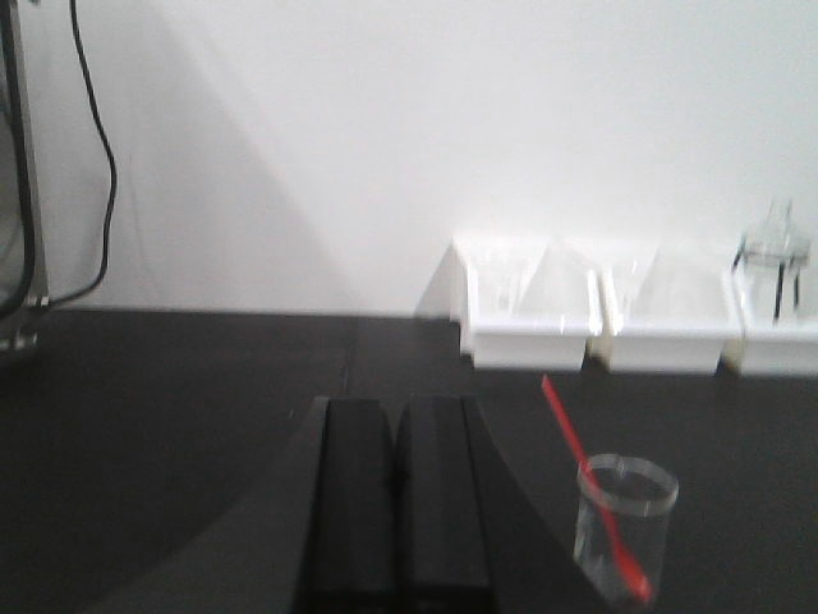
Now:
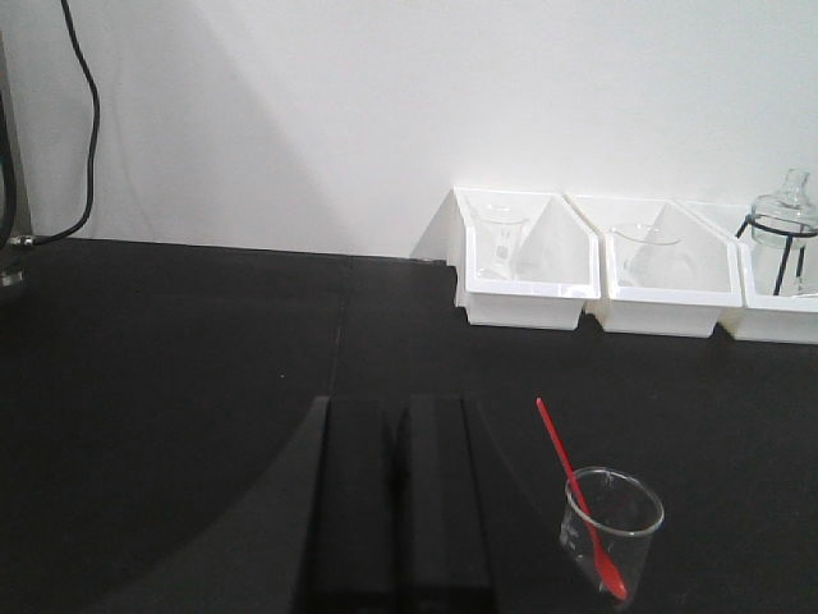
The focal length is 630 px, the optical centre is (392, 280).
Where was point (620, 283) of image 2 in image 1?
[621, 319]
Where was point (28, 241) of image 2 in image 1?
[44, 302]
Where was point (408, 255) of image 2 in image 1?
[411, 313]
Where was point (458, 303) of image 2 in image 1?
[463, 351]
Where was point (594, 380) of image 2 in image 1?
[603, 411]
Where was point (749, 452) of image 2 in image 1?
[765, 468]
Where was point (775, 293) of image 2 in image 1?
[774, 323]
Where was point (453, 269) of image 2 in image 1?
[456, 323]
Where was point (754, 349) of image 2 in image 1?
[760, 384]
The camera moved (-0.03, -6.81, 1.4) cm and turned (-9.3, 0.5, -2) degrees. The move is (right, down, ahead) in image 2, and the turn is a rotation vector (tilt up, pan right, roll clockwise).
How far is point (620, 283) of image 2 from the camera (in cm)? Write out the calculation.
In image 1: (621, 319)
Lens distortion: small
Corrected for the turn = (621, 319) rotated by (9.3, -0.5, 2) degrees = (616, 224)
Disparity in y = 224 - 283 = -59 px
Pixels from centre = 224 - 280 = -56 px
Depth = (focal length * move down - pixels from centre * move ahead) / disparity = (630 * (-6.81) - (-56) * 1.4) / (-59) = (-4290.3 - (-78.4)) / (-59) = -4211.9 / (-59) = 71.4 cm
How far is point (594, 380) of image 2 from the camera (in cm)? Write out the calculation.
In image 1: (603, 411)
Lens distortion: small
Corrected for the turn = (603, 411) rotated by (9.3, -0.5, 2) degrees = (590, 314)
Disparity in y = 314 - 380 = -66 px
Pixels from centre = 314 - 280 = 34 px
Depth = (focal length * move down - pixels from centre * move ahead) / disparity = (630 * (-6.81) - 34 * 1.4) / (-66) = (-4290.3 - 47.6) / (-66) = -4337.9 / (-66) = 65.7 cm
